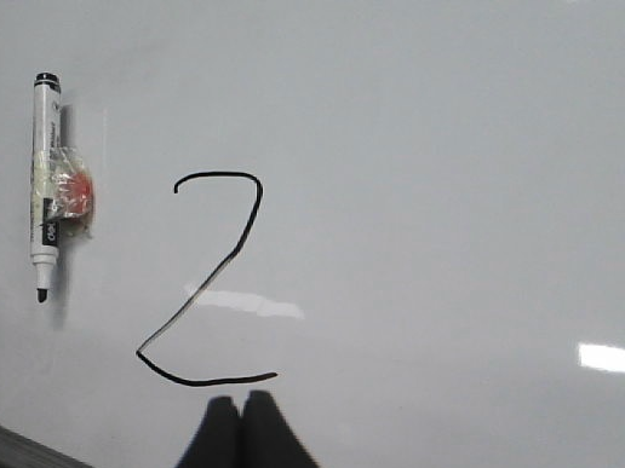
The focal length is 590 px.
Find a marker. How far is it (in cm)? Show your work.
Position in the image: (45, 235)
Edge pixels: (43, 300), (46, 73)
Apparent span = √((46 - 43)² + (300 - 73)²) = 227 px
Physical span ≈ 13.7 cm
Distance from the camera = focal length · physical span / apparent span = 590 · 13.7 / 227 = 35.6 cm
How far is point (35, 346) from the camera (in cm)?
36.3
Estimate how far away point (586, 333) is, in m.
0.208
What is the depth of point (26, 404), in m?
0.359
